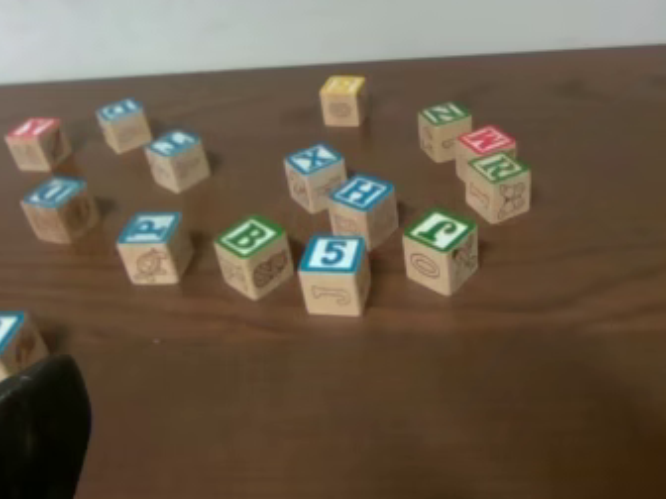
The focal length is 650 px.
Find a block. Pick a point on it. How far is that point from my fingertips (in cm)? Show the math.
Where the fingertips would meet: pixel (396, 405), depth ~ 9.5 cm
Block: pixel (441, 240), depth ~ 33.8 cm
Ahead = object depth - fingertip depth = 33.8 - 9.5 = 24.3 cm
Right of the fingertips ~ 2.3 cm
Down from the fingertips ~ 0.2 cm
Straight-line distance = sqrt(ahead**2 + right**2 + down**2) = sqrt(24.3**2 + 2.3**2 + 0.2**2) = 24.4 cm
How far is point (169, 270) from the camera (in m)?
0.366
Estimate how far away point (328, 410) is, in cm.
29.0
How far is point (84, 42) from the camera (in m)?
0.622
